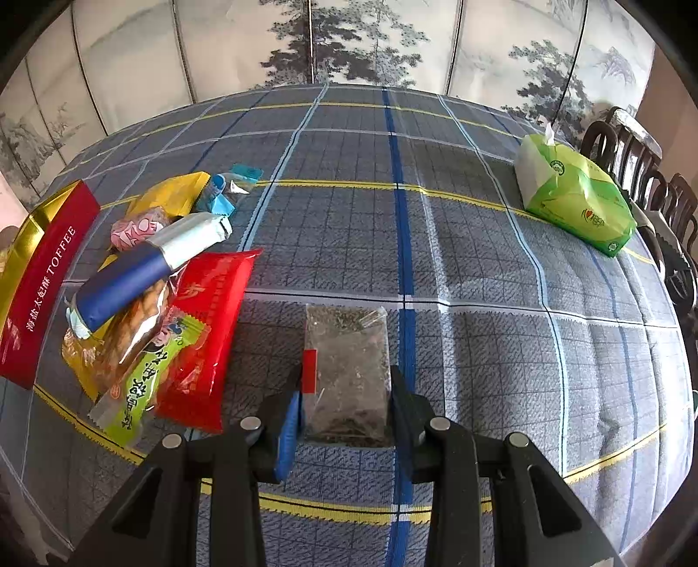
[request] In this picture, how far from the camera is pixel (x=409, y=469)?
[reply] about 6.4 cm
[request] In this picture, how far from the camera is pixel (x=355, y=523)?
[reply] about 8.9 cm
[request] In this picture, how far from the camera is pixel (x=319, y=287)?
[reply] about 15.1 cm
